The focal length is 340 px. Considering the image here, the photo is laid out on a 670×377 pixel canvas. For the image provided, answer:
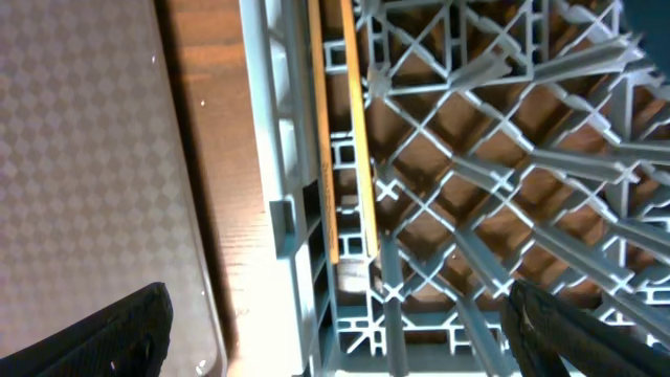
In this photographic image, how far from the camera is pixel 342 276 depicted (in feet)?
0.883

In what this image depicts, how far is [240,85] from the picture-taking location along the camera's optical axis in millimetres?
252

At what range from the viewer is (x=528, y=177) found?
9.46 inches

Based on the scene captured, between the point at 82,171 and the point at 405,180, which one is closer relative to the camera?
the point at 405,180

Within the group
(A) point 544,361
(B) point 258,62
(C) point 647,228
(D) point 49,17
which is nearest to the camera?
(A) point 544,361

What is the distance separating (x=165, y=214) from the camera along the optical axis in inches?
10.85

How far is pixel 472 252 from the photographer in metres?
0.217

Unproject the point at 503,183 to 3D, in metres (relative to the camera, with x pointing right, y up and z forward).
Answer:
(0.079, 0.001, 0.156)

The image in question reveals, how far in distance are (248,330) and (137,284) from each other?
0.104 metres

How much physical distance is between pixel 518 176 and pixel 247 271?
21.7cm

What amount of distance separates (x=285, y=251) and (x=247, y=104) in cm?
13.3

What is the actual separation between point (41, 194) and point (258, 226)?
0.191 m

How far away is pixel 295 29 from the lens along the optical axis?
201 millimetres

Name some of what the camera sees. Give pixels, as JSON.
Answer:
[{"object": "grey dishwasher rack", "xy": [503, 157]}]

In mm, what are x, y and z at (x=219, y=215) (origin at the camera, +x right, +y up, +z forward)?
(-91, -23, 273)

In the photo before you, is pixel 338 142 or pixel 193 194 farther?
pixel 193 194

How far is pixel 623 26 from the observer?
0.676 feet

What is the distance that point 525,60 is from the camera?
214mm
